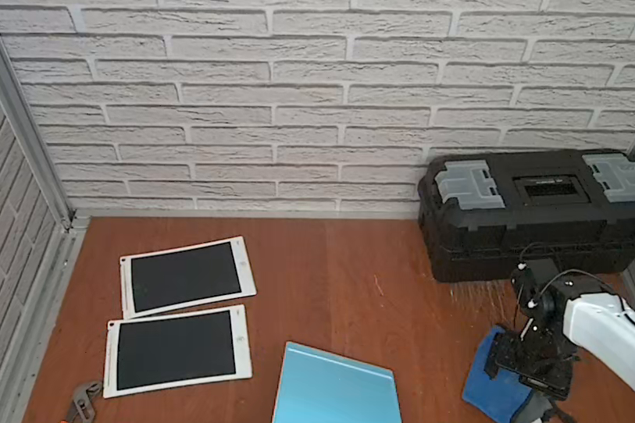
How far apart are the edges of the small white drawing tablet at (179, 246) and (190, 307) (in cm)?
16.2
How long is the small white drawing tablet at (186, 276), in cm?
25.6
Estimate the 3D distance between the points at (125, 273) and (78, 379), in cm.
23.3
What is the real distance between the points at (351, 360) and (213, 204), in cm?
50.7
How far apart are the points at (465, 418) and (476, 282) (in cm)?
29.5
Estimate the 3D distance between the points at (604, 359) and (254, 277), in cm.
66.8
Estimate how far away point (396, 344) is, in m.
1.041
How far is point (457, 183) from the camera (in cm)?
104.7
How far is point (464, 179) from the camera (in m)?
1.051
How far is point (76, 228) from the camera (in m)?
1.241
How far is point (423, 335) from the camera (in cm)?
104.3
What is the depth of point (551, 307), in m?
0.696
